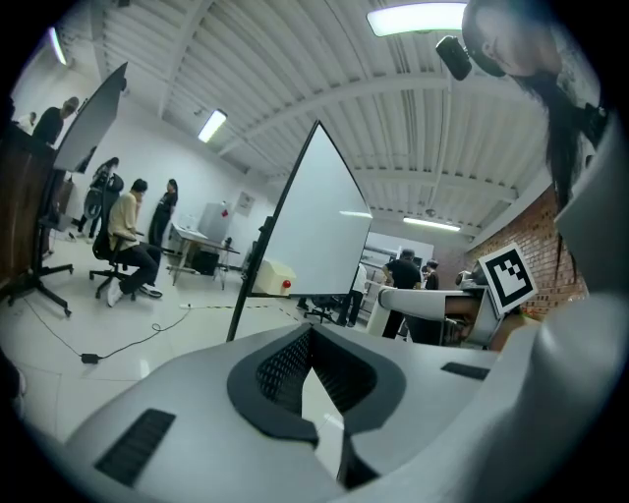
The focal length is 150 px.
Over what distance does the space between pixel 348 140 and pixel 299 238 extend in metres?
2.28

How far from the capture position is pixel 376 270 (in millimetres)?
3610

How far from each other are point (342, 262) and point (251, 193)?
11.833 feet

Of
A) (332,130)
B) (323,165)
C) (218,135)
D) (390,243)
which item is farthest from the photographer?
(390,243)

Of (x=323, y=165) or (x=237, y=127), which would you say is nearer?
(x=323, y=165)

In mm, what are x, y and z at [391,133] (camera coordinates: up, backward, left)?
(1681, -1633, -1105)

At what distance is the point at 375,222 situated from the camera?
13.303 feet

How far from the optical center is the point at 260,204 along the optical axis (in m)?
4.01

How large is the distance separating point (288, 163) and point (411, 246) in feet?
12.20

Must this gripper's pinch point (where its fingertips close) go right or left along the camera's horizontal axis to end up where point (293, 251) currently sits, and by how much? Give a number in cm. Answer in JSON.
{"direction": "left", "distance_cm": 10.6}

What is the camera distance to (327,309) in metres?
2.47

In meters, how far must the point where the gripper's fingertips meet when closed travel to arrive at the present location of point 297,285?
0.69

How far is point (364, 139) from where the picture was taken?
193.4 centimetres

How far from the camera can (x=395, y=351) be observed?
0.06 metres

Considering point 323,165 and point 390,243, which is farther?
point 390,243

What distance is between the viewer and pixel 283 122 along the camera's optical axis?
195.0 cm

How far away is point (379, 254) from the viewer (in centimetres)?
371.9

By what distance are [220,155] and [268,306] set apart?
3.66m

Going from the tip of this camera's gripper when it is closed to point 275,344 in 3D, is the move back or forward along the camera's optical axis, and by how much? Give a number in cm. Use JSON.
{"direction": "back", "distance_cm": 3.6}

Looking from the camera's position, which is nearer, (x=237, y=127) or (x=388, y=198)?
(x=237, y=127)

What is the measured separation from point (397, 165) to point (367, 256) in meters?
2.33

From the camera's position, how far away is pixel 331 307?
2.42 m

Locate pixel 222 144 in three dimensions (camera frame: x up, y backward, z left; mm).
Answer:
(2569, -2789, 2196)

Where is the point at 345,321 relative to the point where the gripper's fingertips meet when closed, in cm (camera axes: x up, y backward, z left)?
(-124.0, -241.8, -57.0)

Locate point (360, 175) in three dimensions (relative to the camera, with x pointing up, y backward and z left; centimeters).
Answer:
(150.4, -268.0, -91.8)

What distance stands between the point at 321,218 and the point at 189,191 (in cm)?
351.2

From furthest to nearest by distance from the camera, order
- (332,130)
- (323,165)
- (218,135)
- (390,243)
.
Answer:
(390,243) → (218,135) → (332,130) → (323,165)
